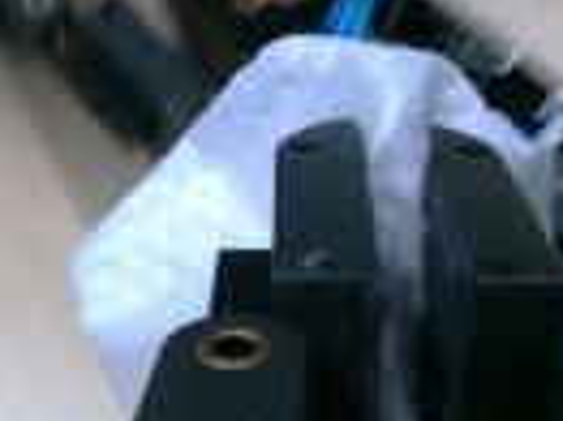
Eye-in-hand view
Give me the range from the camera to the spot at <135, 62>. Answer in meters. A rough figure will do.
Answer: approx. 0.16 m
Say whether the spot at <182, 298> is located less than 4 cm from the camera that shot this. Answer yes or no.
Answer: no
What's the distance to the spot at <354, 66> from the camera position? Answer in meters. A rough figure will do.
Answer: approx. 0.09 m
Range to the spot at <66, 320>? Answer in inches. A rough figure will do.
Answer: approx. 8 in
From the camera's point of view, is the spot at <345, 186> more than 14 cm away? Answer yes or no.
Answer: no
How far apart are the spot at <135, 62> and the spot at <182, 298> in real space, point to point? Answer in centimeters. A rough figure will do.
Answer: approx. 8 cm
